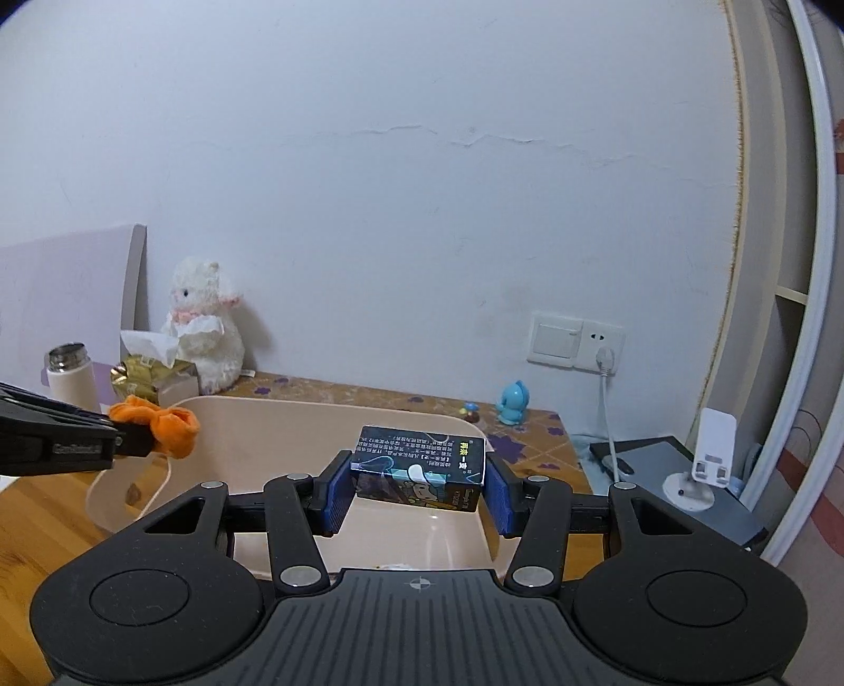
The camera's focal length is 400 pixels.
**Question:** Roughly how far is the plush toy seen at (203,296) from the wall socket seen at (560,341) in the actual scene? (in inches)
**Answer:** 24.2 inches

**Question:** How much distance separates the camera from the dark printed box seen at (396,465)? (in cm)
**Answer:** 12.9 centimeters

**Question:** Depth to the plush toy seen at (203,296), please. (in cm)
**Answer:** 58.6 centimeters

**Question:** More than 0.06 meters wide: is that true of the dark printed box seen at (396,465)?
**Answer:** no

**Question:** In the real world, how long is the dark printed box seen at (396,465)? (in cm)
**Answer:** 4.4 centimeters

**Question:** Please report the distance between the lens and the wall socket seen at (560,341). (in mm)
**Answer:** 650 millimeters

